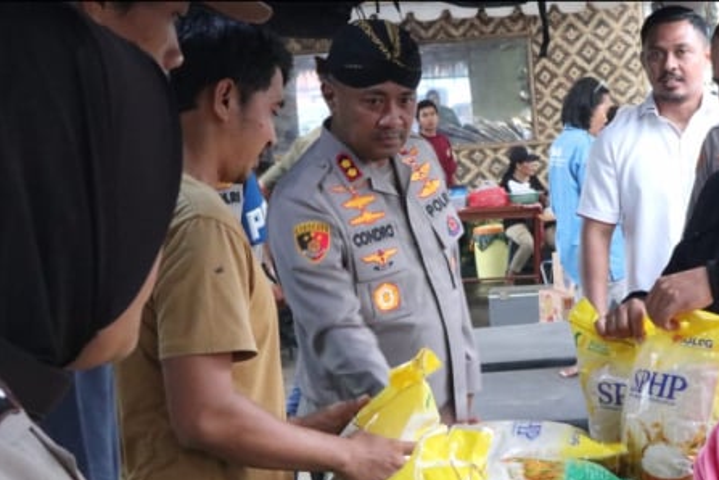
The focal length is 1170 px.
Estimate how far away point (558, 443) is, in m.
1.93
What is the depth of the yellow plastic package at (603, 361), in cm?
210.4
